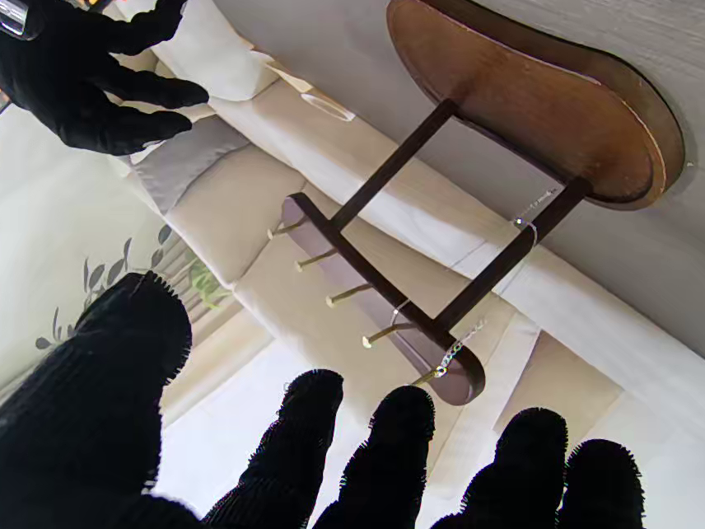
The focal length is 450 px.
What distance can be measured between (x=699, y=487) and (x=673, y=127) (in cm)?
33.0

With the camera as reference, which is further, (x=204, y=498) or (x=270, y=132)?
(x=270, y=132)

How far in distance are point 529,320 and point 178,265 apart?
1.673 feet

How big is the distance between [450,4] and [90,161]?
2.625 ft

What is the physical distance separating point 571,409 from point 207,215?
573 millimetres

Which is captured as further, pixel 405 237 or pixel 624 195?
pixel 405 237

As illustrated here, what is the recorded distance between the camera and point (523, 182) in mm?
433

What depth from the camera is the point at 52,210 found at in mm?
828

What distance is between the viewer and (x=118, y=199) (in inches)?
31.21

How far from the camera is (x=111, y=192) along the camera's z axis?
0.81 meters

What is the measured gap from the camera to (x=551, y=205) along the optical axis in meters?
0.33

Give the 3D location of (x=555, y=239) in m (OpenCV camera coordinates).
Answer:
(0.209, -0.025, 0.477)

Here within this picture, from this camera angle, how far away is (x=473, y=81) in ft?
1.11

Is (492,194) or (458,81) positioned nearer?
(458,81)

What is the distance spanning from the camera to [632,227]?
344mm

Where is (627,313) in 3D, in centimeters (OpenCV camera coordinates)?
(26.8, 4.8, 44.8)

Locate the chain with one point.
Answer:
(451, 352)

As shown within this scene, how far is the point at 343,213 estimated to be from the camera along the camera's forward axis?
0.40m
